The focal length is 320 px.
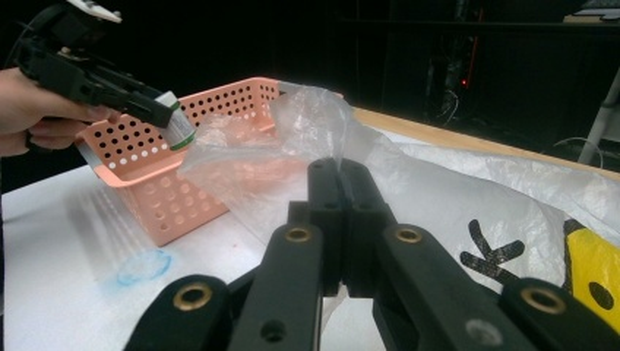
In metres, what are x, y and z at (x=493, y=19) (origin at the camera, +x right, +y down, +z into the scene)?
(1.012, -0.856, 1.735)

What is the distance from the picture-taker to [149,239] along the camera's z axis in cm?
33.4

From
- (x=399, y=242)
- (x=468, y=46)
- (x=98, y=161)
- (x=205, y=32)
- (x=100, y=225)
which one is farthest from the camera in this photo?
(x=468, y=46)

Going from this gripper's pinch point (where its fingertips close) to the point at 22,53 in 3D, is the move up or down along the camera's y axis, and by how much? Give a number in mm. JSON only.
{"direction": "up", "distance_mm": 113}

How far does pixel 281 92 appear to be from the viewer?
52.9cm

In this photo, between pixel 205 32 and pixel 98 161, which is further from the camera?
pixel 205 32

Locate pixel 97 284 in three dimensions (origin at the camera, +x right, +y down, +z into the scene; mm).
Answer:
(-192, 99, 286)

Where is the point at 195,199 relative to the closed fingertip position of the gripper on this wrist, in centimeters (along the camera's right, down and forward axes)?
(-12.6, 1.8, 21.3)

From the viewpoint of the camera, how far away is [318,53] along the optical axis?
151.9 centimetres

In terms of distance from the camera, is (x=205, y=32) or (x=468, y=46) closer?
(x=205, y=32)

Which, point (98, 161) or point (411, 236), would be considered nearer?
point (411, 236)

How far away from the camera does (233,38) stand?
1334 millimetres

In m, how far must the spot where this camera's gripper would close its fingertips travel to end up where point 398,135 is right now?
0.438

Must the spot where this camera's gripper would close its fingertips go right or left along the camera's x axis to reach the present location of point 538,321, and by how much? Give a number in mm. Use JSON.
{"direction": "right", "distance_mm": 29}

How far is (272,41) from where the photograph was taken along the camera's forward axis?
1492 mm

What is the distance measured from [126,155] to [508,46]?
1798 mm

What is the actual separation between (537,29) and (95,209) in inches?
42.91

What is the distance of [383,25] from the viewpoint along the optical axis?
1206mm

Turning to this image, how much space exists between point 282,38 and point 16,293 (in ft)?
4.933

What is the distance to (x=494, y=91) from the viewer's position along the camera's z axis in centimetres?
168.9

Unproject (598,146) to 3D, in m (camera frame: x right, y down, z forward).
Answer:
(1.211, -0.119, 1.322)

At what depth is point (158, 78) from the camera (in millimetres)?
1132

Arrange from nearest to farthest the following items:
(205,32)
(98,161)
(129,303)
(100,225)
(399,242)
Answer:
1. (399,242)
2. (129,303)
3. (98,161)
4. (100,225)
5. (205,32)

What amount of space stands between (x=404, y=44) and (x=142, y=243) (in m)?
1.443

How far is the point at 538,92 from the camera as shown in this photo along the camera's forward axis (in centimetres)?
147.7

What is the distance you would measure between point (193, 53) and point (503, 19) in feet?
5.247

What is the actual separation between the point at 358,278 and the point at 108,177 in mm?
277
